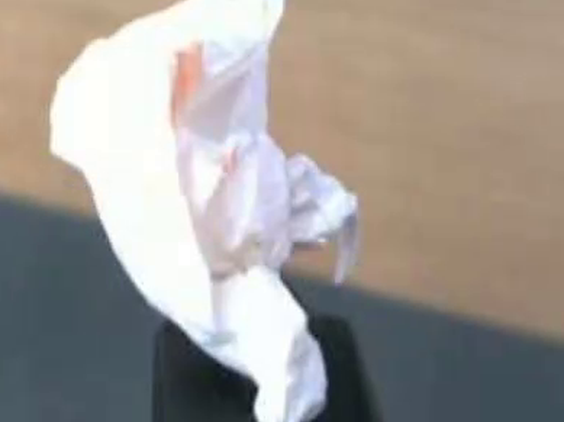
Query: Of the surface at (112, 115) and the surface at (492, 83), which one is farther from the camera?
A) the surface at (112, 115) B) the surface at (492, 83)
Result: B)
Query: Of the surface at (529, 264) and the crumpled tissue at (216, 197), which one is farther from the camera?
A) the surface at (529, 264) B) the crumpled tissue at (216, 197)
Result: A)
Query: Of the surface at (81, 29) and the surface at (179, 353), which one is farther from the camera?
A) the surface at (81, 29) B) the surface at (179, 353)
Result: A)
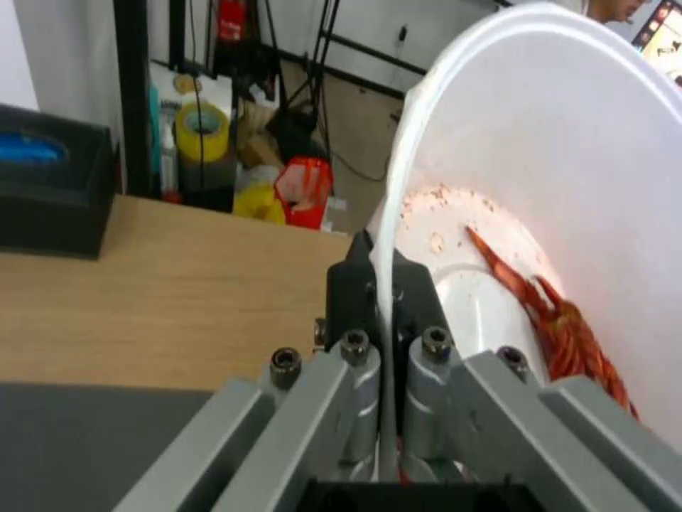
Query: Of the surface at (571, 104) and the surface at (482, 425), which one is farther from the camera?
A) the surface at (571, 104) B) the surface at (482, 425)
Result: A)
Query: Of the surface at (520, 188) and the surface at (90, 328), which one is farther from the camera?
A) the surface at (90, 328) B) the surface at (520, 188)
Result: A)
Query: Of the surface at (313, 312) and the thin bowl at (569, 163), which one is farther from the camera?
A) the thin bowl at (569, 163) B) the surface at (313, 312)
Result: B)
